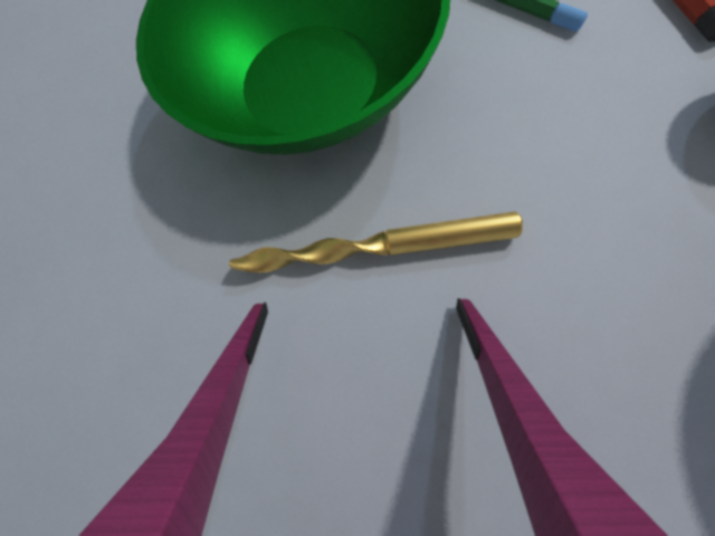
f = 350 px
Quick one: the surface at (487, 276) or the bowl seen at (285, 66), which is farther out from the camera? the bowl seen at (285, 66)
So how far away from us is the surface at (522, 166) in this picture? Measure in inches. It's about 5.4 in away.
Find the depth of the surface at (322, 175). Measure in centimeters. That's 14.7 cm.
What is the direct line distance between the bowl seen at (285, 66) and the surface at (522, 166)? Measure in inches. They're about 4.5 in apart.
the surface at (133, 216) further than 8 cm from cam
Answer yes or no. Yes
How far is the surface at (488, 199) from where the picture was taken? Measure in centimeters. Roughly 13.5 cm from the viewpoint.
